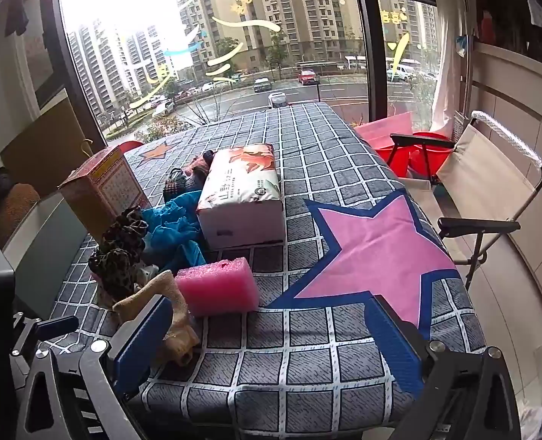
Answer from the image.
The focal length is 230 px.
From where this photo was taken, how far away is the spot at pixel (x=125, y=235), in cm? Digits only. 21.8
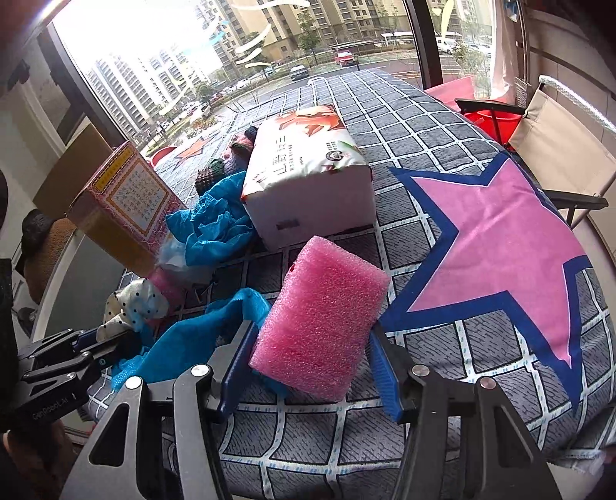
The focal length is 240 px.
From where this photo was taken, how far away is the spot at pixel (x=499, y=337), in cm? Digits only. 10.4
